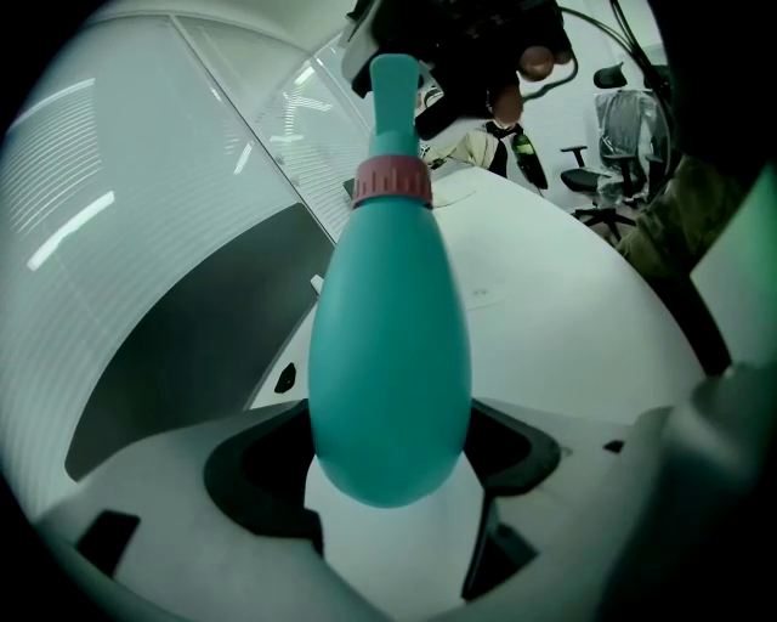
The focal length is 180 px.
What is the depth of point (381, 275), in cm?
6.6
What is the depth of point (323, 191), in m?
0.611
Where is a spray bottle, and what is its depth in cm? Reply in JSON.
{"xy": [390, 354], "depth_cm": 6.2}
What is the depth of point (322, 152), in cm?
62.3
